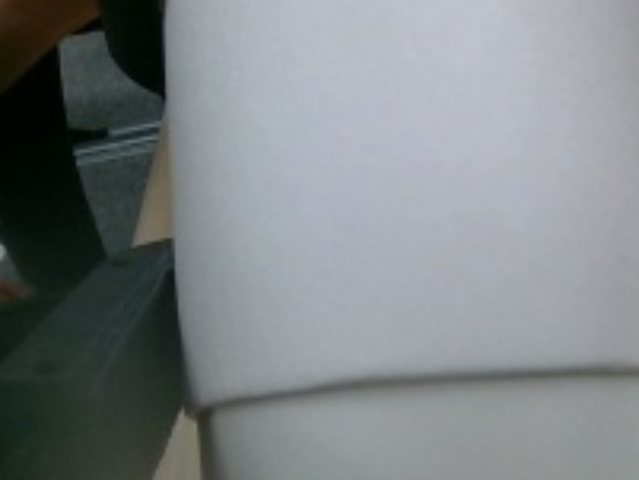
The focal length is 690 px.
Q: what depth is pixel (408,459) at
Tell me briefly.
A: About 0.067 metres from the camera.
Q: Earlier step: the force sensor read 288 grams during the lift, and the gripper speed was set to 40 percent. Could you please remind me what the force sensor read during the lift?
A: 288 grams
Q: Given pixel (224,357) and pixel (109,160), return the one closer to the camera. Tell me briefly.
A: Pixel (224,357), it seems.
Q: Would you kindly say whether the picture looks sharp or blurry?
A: Somewhat blurry.
Q: How far into the scene is the point at pixel (427,119), counting from the camera? Tell me briefly.
A: 0.070 metres, roughly.
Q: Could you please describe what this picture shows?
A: A large, smooth, pale grey-white object fills most of the close-up view, with a dark grey blocky part at the lower left and grey flooring and dark shapes behind it.
Q: Tell me the distance from the viewpoint to pixel (449,249). Answer in a sentence.
A: It's roughly 0.068 metres from the lens.
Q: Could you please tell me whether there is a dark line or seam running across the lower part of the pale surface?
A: Yes, a dark line runs across the lower part of the pale surface.
